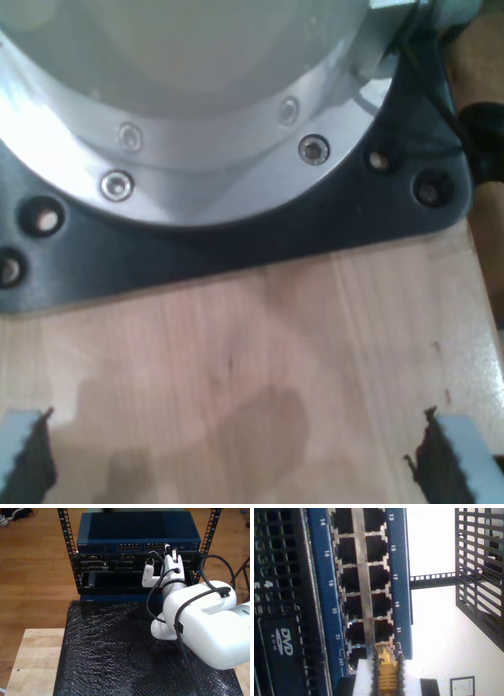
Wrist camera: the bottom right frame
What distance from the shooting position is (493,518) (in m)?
0.39

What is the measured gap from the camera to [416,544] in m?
2.61

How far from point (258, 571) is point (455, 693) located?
10.061 feet

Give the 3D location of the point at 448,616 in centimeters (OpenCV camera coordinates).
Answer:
(63.4, 13.4, 283.1)

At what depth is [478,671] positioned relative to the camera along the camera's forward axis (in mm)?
2935

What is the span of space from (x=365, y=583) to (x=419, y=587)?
69.0cm

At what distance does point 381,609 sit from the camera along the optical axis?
0.16 meters

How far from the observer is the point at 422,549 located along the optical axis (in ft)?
8.59

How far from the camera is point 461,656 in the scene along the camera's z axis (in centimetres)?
290.2

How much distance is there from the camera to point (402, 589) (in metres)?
0.15

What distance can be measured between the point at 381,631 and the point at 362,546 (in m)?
0.05

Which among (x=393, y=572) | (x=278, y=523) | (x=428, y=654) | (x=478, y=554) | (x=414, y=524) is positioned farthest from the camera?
(x=428, y=654)

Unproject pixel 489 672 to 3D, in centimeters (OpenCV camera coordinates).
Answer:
(105.0, 66.7, 294.0)

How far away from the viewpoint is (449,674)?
2.94 m

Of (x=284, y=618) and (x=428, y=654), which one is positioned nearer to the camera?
(x=284, y=618)

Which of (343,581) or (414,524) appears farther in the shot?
(414,524)

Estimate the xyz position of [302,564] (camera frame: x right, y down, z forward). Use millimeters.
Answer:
(-33, -16, 137)

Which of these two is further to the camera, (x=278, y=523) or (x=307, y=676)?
(x=307, y=676)

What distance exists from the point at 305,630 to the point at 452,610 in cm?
276.7

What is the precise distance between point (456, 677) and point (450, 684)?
93mm

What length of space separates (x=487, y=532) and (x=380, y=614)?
1.009 ft

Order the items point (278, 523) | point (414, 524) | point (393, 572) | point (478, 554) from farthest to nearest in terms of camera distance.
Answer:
1. point (414, 524)
2. point (478, 554)
3. point (393, 572)
4. point (278, 523)

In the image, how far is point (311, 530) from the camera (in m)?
0.14
